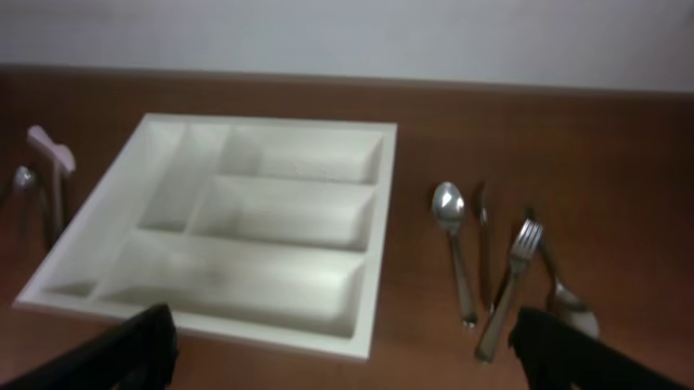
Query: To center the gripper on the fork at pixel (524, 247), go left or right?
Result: Right
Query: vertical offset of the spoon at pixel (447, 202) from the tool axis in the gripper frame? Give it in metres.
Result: Down by 0.142 metres
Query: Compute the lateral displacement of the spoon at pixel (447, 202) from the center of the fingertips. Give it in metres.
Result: Right by 0.141 metres
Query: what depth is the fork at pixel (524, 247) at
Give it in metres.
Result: 0.459 metres
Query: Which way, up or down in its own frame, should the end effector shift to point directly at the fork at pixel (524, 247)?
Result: Down
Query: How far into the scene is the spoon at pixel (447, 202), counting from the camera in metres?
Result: 0.488 metres
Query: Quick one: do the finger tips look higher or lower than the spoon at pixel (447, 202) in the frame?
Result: Lower
